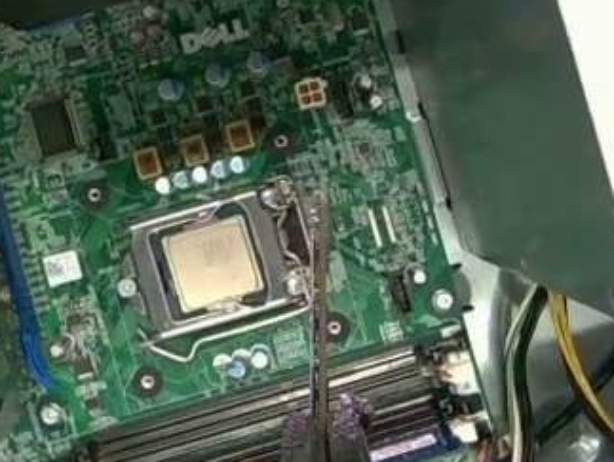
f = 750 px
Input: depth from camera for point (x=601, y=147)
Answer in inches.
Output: 6.1 inches
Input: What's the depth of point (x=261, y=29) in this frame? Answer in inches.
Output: 11.3 inches
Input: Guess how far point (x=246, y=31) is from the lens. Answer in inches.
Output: 11.3 inches
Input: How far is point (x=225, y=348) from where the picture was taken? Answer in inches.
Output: 11.7 inches
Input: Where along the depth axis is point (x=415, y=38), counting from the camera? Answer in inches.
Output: 10.9 inches
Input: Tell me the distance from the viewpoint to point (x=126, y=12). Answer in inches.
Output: 11.2 inches
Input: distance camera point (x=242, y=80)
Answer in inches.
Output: 11.3 inches
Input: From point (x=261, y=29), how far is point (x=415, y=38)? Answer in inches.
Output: 2.3 inches
